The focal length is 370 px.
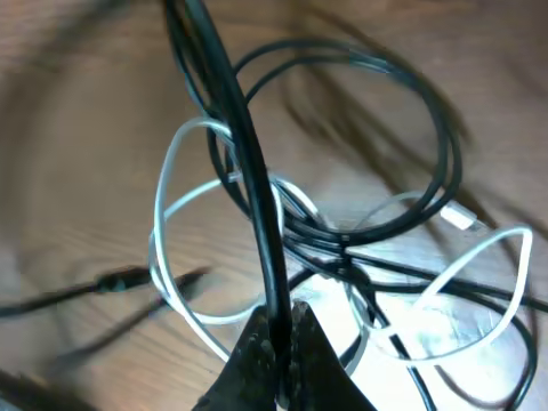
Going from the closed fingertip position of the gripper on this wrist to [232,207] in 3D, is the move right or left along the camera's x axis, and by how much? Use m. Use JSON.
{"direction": "left", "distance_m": 0.032}

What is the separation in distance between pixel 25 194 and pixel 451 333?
0.447 metres

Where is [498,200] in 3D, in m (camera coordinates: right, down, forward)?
(0.124, -0.003, 0.204)

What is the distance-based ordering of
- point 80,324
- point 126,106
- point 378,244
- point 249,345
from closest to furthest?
point 249,345 → point 378,244 → point 126,106 → point 80,324

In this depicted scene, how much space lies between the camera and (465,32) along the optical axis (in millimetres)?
200

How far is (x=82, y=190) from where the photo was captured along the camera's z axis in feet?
1.218

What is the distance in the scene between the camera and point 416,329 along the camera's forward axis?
9.30 inches

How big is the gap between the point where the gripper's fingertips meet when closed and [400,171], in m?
0.162

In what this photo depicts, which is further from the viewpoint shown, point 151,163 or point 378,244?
point 151,163

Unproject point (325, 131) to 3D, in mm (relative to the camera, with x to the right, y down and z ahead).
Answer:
(34, -49, 245)

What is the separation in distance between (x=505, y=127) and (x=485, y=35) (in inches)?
1.96

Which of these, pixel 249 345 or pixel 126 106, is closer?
pixel 249 345

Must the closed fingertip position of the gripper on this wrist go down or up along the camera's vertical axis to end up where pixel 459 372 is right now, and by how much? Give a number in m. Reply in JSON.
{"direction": "down", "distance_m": 0.069}

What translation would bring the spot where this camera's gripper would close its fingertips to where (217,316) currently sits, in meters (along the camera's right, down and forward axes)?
(-0.047, 0.059, 0.215)

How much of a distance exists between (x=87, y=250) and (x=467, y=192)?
13.87 inches

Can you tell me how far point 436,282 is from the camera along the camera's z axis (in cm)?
22.1

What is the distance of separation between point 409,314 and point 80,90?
13.61 inches

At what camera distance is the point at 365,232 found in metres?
0.241

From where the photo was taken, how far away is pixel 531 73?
18.9 cm

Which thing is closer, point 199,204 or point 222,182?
point 222,182

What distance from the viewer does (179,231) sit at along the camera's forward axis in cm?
31.8

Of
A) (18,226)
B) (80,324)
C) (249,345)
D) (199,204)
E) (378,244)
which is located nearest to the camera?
(249,345)

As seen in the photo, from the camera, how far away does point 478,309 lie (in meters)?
0.217

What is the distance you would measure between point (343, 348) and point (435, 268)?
88 mm

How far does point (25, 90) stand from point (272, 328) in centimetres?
43.3

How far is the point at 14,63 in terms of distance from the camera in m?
0.395

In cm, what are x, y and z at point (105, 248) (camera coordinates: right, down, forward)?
(-16.7, 4.3, 36.7)
